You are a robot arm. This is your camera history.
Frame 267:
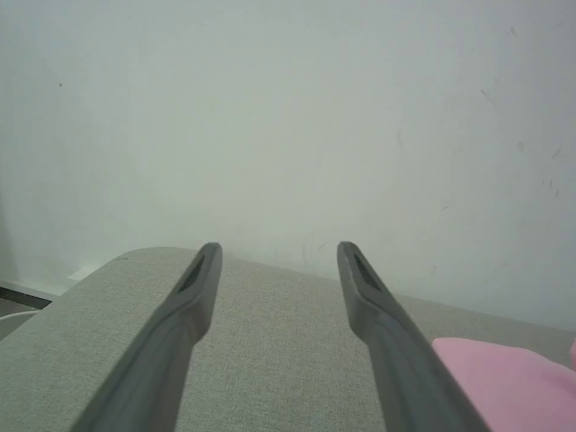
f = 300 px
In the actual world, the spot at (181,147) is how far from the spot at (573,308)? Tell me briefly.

~33.4 in

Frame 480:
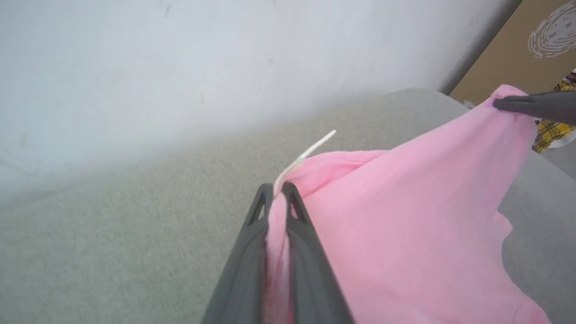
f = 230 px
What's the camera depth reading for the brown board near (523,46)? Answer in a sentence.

I'd estimate 27.6 in.

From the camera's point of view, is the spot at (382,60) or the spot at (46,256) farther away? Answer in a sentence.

The spot at (382,60) is further away.

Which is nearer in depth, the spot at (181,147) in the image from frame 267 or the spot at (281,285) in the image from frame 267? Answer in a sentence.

That would be the spot at (281,285) in the image from frame 267.

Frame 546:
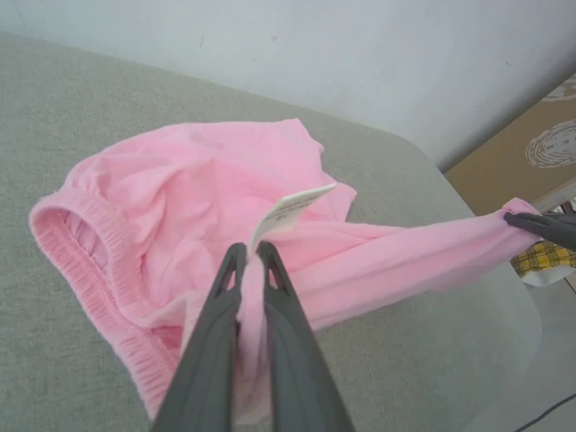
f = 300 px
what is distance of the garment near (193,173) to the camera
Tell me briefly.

Roughly 9.0 in from the viewpoint.

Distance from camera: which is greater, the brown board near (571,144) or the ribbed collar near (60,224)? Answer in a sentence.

My answer is the brown board.

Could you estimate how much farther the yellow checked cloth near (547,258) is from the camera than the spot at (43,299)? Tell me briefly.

By about 45.0 in.

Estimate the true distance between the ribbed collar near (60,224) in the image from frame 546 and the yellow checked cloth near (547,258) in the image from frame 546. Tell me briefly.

Close to 66.0 in.

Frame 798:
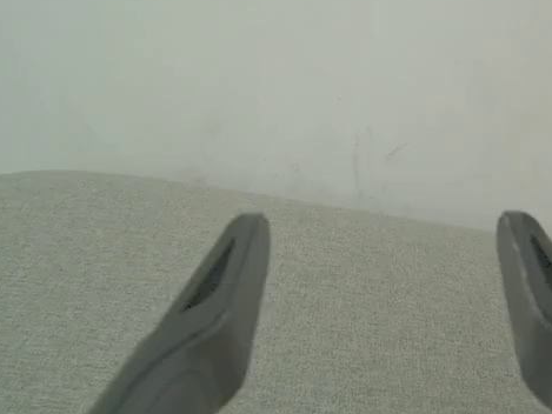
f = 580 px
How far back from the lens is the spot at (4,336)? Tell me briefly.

12.3 in.

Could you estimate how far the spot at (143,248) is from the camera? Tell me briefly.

Looks like 14.8 in.

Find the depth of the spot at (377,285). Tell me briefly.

Roughly 13.7 in from the viewpoint.

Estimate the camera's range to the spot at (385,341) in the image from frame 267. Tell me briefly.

Roughly 2.7 in from the viewpoint.

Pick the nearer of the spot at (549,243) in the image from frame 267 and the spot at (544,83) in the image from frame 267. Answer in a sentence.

The spot at (544,83) in the image from frame 267 is in front.

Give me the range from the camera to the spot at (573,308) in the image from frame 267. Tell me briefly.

Maybe 22.9 in.

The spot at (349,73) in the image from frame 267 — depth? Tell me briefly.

Maybe 18.9 in.

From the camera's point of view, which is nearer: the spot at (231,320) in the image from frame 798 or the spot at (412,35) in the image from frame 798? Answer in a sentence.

The spot at (231,320) in the image from frame 798 is closest.

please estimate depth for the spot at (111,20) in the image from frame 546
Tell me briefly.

Depth: 16.1 in.

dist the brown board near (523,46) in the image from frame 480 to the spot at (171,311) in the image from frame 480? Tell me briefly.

approx 43.9 in

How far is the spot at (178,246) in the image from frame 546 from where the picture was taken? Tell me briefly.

About 7.8 in.

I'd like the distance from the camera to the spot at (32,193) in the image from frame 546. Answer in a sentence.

It's roughly 7.2 in from the lens.

